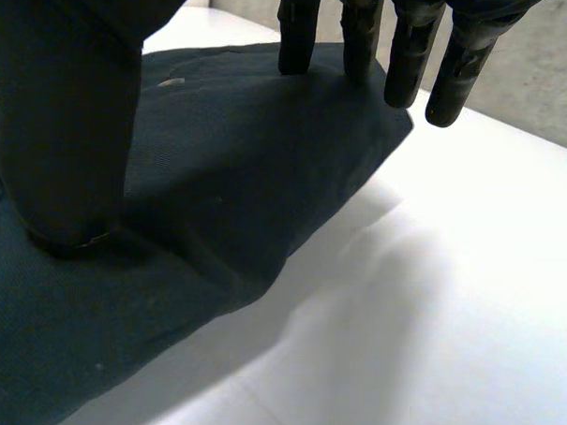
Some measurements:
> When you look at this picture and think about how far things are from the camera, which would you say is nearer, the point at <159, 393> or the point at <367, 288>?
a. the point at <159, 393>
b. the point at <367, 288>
a
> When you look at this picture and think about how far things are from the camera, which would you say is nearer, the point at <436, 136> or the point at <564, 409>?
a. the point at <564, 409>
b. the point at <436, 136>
a
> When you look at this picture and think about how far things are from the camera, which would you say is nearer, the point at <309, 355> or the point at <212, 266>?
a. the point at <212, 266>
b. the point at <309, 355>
a
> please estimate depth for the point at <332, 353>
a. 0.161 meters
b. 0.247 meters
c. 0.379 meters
a
